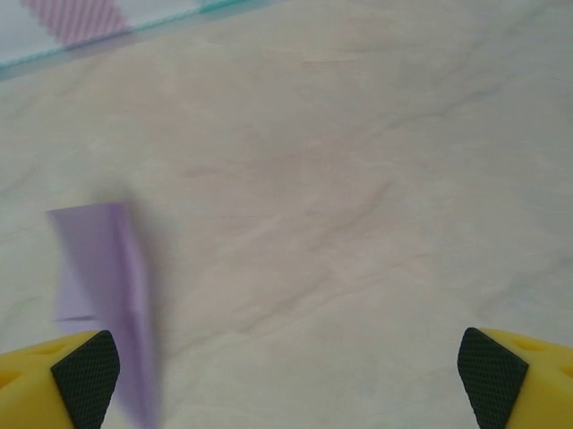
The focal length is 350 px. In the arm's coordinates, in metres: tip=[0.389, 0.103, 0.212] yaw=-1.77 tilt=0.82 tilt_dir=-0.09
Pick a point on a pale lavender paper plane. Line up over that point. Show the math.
Pale lavender paper plane: pixel (104, 294)
Where the gripper would land: (315, 347)
Gap right in the image ~ -0.186 m
Gap up in the image ~ 0.046 m
Image right, in the arm's axes = (cos(yaw), sin(yaw)) = (cos(-1.77), sin(-1.77)) = (-0.198, -0.980)
Image up, in the arm's axes = (-sin(yaw), cos(yaw)) = (0.980, -0.198)
Move = gap right * image right + gap up * image up = -0.186 * (-0.198, -0.980) + 0.046 * (0.980, -0.198) = (0.082, 0.173) m
Target = tip + move = (0.389, 0.103) + (0.082, 0.173) = (0.471, 0.276) m
Length of the move = sqrt(0.082**2 + 0.173**2) = 0.191 m
Lined up before moving (within 0.02 m)? 0.191 >= 0.02, so no
